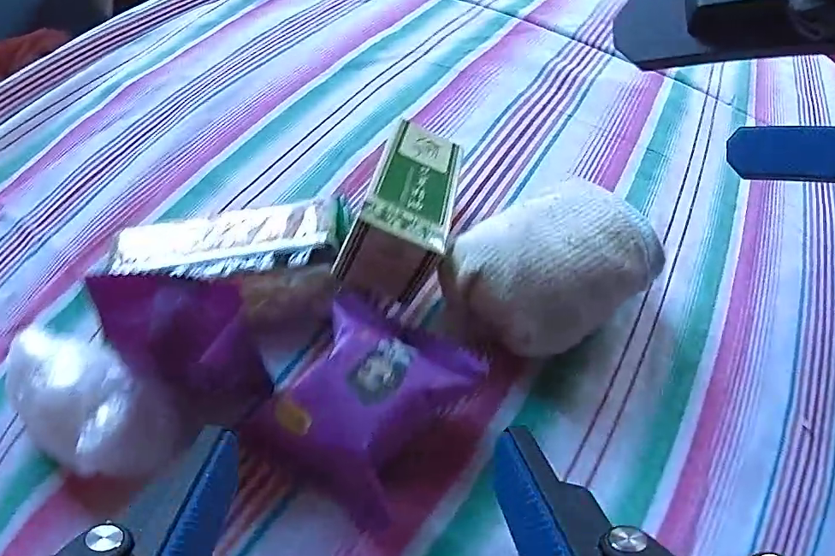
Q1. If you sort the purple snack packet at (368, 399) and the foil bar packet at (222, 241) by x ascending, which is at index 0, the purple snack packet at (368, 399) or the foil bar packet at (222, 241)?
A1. The foil bar packet

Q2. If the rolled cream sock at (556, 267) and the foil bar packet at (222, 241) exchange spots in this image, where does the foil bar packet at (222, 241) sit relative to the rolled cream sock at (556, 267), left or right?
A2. Right

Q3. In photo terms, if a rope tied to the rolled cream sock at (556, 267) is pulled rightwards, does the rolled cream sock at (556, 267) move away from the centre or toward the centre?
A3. Away from the centre

